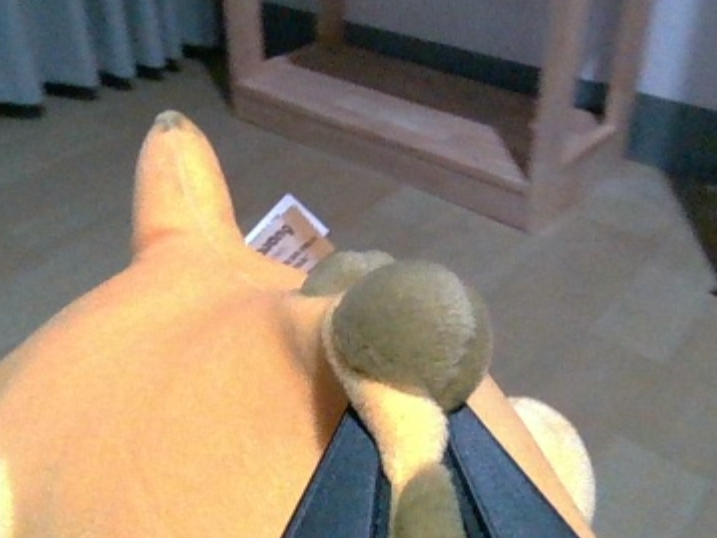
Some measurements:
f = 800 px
- Which one is more distant from the lens: the orange-yellow plush toy at (x=142, y=441) or the spot at (x=334, y=373)?
1. the orange-yellow plush toy at (x=142, y=441) 2. the spot at (x=334, y=373)
- 1
- Which one's nearer, the spot at (x=182, y=135) or the spot at (x=462, y=483)?
1. the spot at (x=462, y=483) 2. the spot at (x=182, y=135)
- 1
- Which of these two is further from the camera: the spot at (x=556, y=315), the spot at (x=312, y=299)?
1. the spot at (x=556, y=315) 2. the spot at (x=312, y=299)
- 1
- Please give distance of the spot at (x=318, y=433) from the orange-yellow plush toy at (x=142, y=441).
1. 4cm 2. 2cm 3. 7cm
- 1
- Depth reading at the spot at (x=148, y=37)?
1. 290cm 2. 157cm
- 2
- How far into the scene is the spot at (x=318, y=433), counting from the camera?
1. 10cm 2. 19cm 3. 6cm 4. 36cm
- 1
